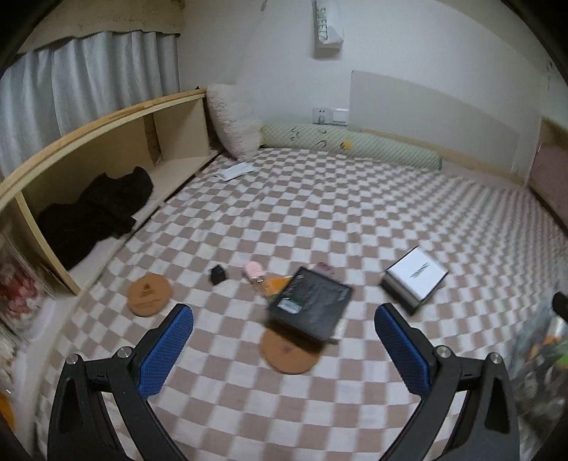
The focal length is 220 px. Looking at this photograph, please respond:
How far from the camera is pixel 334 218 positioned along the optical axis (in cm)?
54.7

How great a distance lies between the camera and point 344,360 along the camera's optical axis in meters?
0.291

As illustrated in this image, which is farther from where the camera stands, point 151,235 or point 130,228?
point 151,235

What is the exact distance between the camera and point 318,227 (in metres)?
0.518

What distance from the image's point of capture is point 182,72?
2.638 ft

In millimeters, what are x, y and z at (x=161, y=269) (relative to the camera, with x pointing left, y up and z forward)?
(245, -53, 395)

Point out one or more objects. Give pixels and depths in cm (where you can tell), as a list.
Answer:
- black flat package (309, 305): 30.6 cm
- wooden shelf (107, 170)
- checkered bedspread (320, 213): 56.4 cm
- white-lidded box (415, 278): 33.8 cm
- cork coaster (289, 351): 29.9 cm
- green bolster (355, 145): 85.2 cm

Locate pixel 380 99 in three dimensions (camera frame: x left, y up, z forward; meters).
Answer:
(-0.458, 0.674, 0.784)

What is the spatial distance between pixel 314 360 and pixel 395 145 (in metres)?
0.943

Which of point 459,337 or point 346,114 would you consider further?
point 346,114

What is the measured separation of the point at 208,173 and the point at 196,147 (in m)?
0.165

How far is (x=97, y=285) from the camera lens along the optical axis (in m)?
0.334

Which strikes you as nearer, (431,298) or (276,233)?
(431,298)

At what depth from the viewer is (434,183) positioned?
72.1 centimetres

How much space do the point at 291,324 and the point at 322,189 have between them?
47.6cm

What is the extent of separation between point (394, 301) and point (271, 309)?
9.17 inches

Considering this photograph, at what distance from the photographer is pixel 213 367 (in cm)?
27.2

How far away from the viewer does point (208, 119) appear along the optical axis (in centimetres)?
72.4
